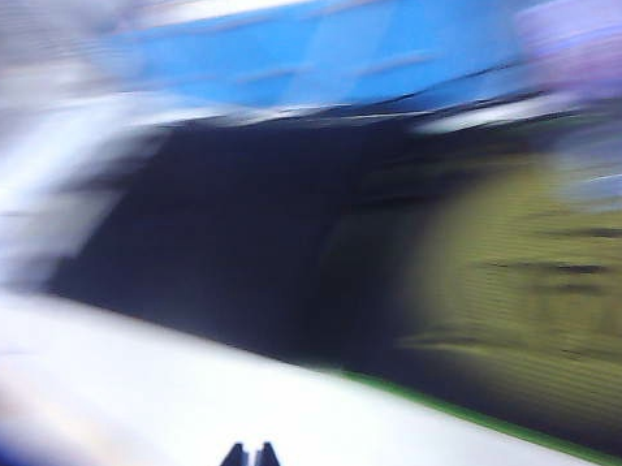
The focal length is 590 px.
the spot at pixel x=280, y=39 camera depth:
59.3 cm
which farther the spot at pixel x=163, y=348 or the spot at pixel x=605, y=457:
The spot at pixel x=163, y=348
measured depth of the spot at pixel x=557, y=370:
32.0 cm
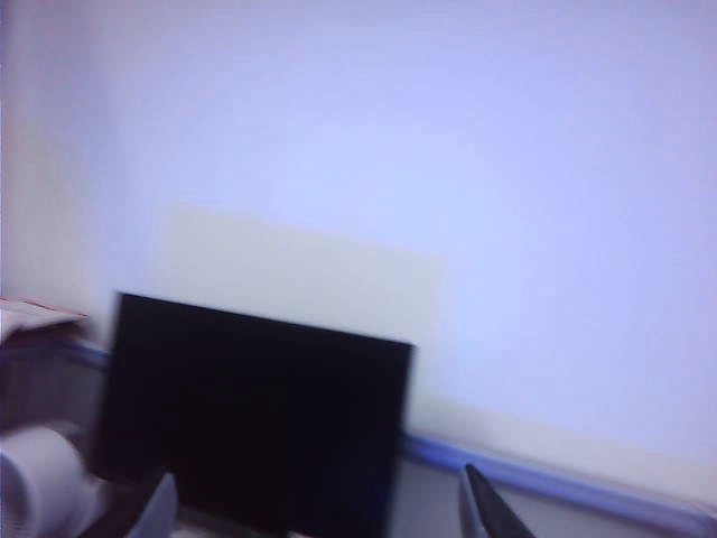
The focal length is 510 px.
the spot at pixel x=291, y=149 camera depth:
92.3 cm
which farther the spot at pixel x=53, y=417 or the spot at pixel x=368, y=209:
The spot at pixel x=53, y=417
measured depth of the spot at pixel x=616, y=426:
73.4 cm
